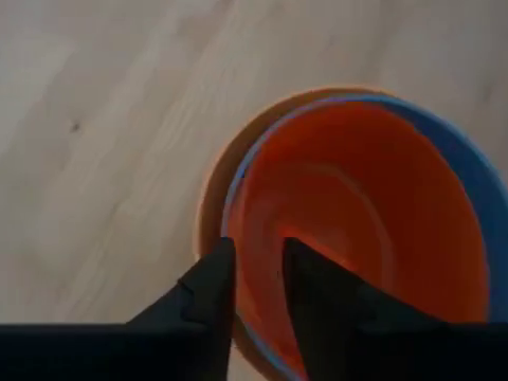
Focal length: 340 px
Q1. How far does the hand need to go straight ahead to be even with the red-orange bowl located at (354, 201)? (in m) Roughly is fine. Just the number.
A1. 0.11

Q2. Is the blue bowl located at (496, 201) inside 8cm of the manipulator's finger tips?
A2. No.

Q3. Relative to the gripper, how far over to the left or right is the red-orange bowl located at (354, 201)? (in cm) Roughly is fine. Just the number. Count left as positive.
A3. -7

